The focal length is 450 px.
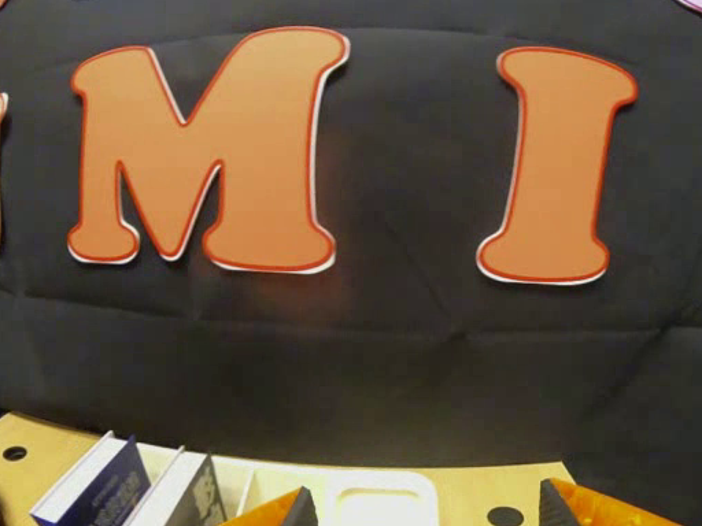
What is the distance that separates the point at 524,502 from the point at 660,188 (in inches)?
21.12

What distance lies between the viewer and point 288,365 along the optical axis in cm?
54.5

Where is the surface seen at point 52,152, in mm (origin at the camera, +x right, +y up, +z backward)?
(-407, 176, -476)

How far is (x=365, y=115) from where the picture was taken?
444mm

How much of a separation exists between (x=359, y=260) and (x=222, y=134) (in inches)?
8.77

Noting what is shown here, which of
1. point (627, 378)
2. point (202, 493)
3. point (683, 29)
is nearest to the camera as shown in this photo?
point (202, 493)

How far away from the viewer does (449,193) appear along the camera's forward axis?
46.2 cm

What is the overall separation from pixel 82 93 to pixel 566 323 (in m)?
0.71

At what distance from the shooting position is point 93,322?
0.55 m

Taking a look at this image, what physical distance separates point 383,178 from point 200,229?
0.21m

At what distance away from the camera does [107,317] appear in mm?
543

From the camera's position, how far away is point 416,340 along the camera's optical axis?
52.0 centimetres

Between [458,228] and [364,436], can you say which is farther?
[364,436]

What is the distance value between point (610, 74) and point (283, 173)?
1.313 ft

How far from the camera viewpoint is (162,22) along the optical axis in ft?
1.43

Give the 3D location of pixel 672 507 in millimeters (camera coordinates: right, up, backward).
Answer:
(634, -552, -573)

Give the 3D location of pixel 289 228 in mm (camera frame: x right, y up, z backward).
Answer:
(-67, 44, -479)

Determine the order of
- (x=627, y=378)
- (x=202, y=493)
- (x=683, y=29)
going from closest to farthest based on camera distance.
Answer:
(x=202, y=493)
(x=683, y=29)
(x=627, y=378)

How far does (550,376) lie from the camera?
53.9 cm

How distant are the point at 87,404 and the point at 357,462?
0.47m

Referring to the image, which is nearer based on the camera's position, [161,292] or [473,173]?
[473,173]

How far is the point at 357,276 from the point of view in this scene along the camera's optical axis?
19.46 inches

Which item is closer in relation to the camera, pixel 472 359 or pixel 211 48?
pixel 211 48
